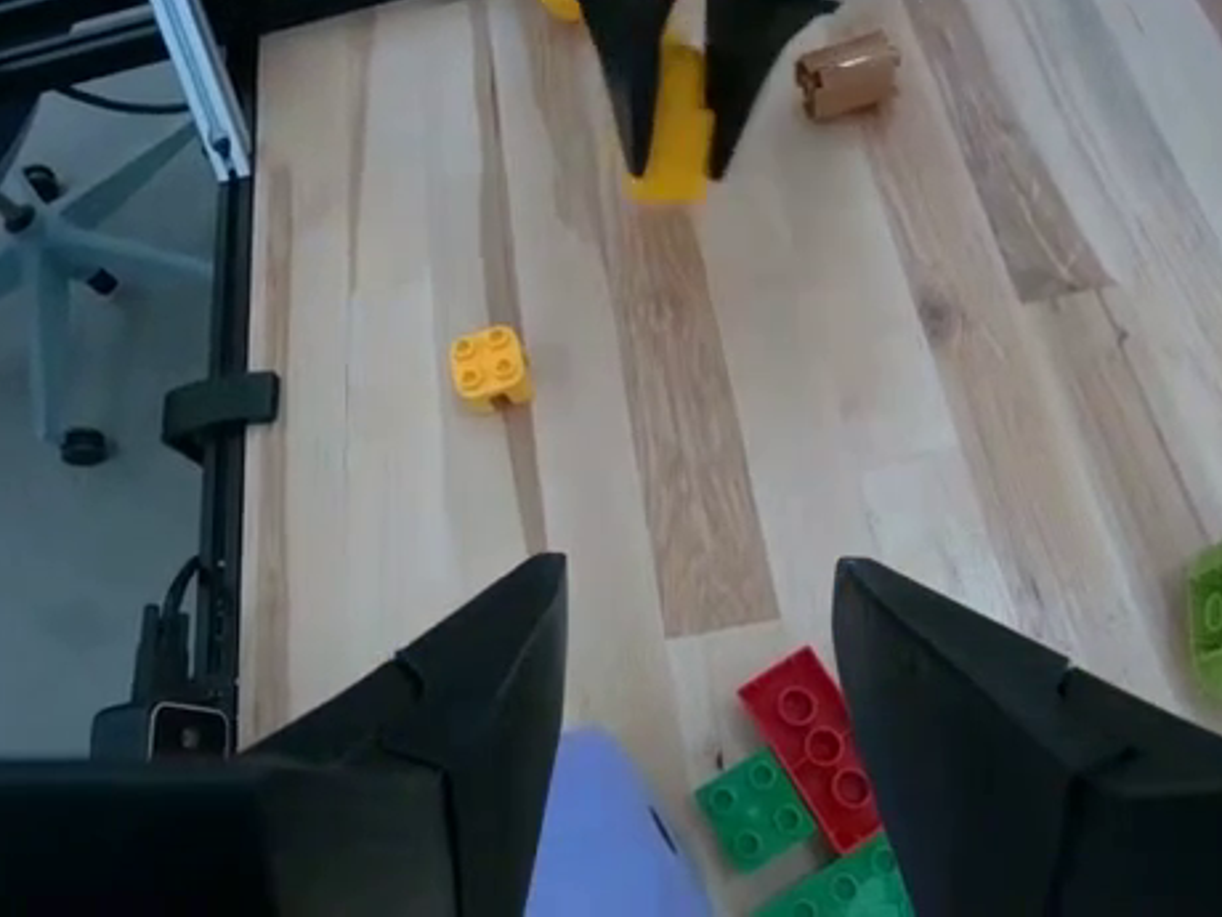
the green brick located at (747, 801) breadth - 30 millimeters
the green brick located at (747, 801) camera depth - 301 millimeters
